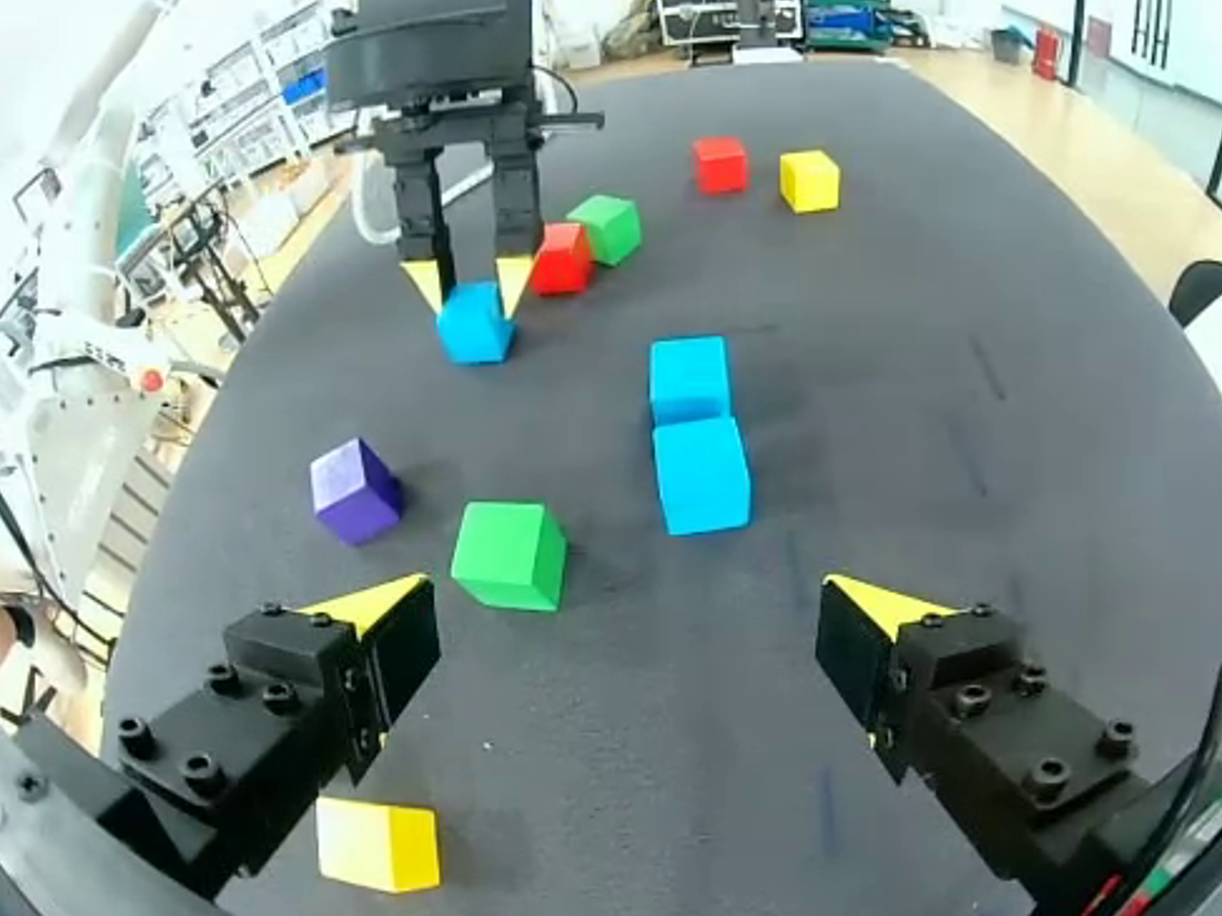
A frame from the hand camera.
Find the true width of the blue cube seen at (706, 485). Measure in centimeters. 3.1 cm
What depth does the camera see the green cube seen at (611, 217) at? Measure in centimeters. 29.4 cm
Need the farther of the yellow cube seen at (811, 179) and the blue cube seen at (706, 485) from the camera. the yellow cube
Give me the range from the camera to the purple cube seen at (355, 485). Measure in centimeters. 19.1 cm
